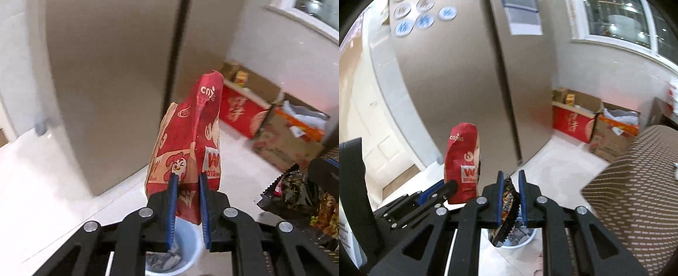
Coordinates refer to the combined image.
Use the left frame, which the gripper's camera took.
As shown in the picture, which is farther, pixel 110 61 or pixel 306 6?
pixel 306 6

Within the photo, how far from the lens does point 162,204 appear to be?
0.082 m

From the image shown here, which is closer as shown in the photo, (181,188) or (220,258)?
(181,188)

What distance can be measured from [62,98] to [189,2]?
495mm

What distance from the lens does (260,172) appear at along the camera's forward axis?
1016 millimetres

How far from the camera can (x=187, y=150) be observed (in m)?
0.112

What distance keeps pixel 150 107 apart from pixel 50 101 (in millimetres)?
388

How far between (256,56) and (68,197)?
146.0cm

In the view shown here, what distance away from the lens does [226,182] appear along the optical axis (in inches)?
37.42

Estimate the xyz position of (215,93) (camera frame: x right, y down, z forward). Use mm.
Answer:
(33, -32, 125)

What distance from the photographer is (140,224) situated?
0.227 ft

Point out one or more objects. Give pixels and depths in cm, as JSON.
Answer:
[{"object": "white bin", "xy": [184, 248], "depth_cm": 56.6}, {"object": "tall beige fridge", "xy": [117, 64], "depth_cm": 46.3}]

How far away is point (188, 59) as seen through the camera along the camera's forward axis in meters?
0.679

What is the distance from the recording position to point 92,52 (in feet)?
1.253

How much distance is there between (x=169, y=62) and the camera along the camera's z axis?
0.627 metres

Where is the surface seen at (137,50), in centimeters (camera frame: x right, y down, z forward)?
(-9.9, -25.4, 48.0)

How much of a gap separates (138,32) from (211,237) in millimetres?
513

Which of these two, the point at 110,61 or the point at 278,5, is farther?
the point at 278,5
